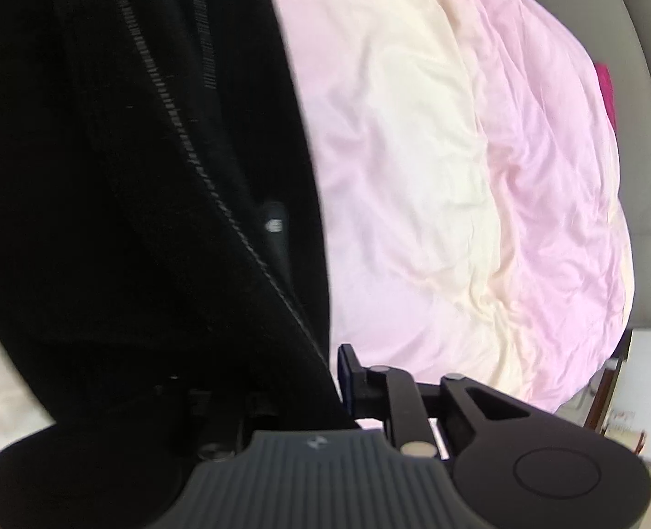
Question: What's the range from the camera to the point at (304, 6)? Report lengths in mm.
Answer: 179 millimetres.

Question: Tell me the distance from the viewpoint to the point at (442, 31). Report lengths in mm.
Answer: 260 millimetres.

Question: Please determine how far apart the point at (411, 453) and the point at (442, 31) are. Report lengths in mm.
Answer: 345 millimetres.

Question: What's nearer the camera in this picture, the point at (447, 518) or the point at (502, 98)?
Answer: The point at (447, 518).

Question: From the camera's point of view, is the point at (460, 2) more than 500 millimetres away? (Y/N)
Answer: N.

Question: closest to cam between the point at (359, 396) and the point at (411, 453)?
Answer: The point at (411, 453).

